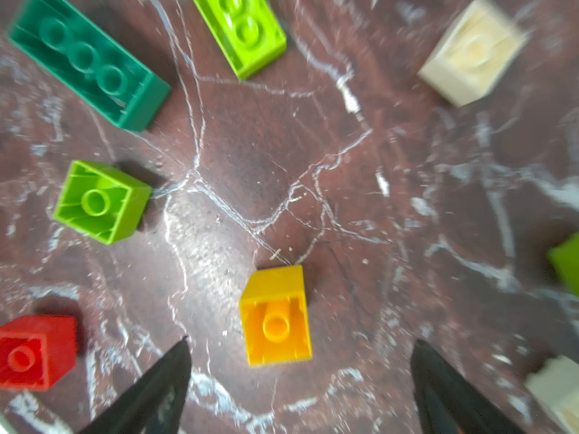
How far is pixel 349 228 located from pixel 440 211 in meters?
0.059

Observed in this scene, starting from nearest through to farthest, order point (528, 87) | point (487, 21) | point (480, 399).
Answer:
point (480, 399), point (487, 21), point (528, 87)

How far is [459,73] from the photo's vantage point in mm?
120

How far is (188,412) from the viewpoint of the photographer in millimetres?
174

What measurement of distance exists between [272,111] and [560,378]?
9.60 inches

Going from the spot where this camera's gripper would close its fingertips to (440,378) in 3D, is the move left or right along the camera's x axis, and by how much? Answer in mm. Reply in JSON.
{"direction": "right", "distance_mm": 43}

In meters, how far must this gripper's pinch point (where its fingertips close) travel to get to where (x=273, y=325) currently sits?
0.030

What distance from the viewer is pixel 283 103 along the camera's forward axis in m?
0.146

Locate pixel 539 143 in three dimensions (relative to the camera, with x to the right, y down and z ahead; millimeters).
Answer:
(157, -43, 145)

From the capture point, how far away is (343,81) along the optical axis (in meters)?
0.143

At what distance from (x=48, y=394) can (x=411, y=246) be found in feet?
0.858

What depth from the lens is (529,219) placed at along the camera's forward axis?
152mm

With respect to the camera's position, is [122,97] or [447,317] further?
[447,317]

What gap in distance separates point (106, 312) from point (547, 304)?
0.295 metres

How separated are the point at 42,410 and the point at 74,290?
8.6 centimetres

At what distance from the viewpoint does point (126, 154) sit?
15.2 centimetres

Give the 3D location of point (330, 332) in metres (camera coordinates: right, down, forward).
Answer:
(0.028, 0.073, 0.165)

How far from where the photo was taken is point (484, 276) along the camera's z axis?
0.157 metres

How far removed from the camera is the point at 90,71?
0.411ft

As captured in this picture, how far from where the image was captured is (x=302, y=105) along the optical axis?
14.6 centimetres

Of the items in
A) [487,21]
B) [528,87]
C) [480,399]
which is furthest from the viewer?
[528,87]

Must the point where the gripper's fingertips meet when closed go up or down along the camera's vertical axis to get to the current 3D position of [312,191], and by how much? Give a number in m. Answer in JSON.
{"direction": "up", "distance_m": 0.064}

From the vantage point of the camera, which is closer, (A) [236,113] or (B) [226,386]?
(A) [236,113]

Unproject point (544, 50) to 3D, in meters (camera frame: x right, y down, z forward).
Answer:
(0.153, -0.093, 0.138)

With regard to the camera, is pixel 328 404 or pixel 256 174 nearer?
pixel 256 174

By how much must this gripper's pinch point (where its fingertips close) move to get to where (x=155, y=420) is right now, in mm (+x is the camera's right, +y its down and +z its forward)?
(-47, 11, -16)

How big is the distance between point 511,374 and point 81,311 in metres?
0.295
